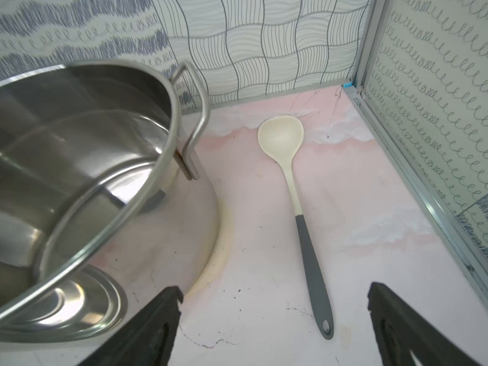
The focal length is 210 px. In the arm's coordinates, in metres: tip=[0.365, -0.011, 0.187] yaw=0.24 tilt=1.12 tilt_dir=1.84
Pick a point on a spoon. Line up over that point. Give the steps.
Spoon: at (279, 135)
Going straight down, the gripper lands at: (280, 325)
Gap right in the image ~ 0.002 m
Gap up in the image ~ 0.279 m
Image right, in the arm's axes = (cos(yaw), sin(yaw)) = (cos(0.24), sin(0.24)) = (0.971, 0.238)
Image up, in the arm's axes = (-sin(yaw), cos(yaw)) = (-0.238, 0.971)
Move = gap right * image right + gap up * image up = 0.002 * (0.971, 0.238) + 0.279 * (-0.238, 0.971) = (-0.064, 0.271) m
New position = tip + move = (0.365, -0.011) + (-0.064, 0.271) = (0.301, 0.260) m
Length of the move = sqrt((-0.064)**2 + 0.271**2) = 0.278 m
Already lined up (within 0.02 m)? 0.278 >= 0.02, so no
